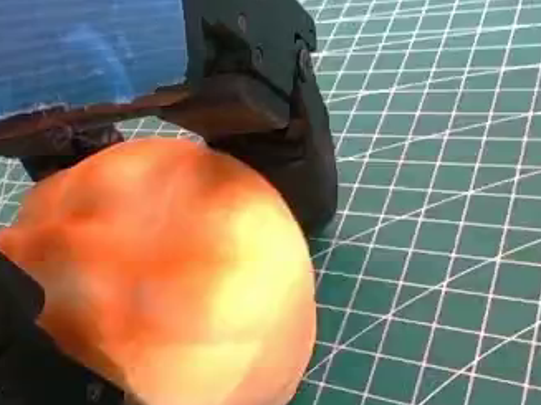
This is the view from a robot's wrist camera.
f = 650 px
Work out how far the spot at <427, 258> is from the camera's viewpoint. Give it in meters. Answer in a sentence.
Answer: The spot at <427, 258> is at a depth of 0.161 meters.
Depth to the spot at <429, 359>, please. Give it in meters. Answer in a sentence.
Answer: The estimated depth of the spot at <429, 359> from the camera is 0.143 meters.
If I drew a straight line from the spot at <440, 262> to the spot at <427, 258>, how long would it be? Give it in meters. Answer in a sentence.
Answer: The distance of the spot at <440, 262> from the spot at <427, 258> is about 0.003 meters.
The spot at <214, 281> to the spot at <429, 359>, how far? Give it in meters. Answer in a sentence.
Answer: The distance separating the spot at <214, 281> and the spot at <429, 359> is roughly 0.053 meters.
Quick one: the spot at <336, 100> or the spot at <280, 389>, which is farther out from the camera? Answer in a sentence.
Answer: Of the spot at <280, 389> and the spot at <336, 100>, the more distant from the viewpoint is the spot at <336, 100>.
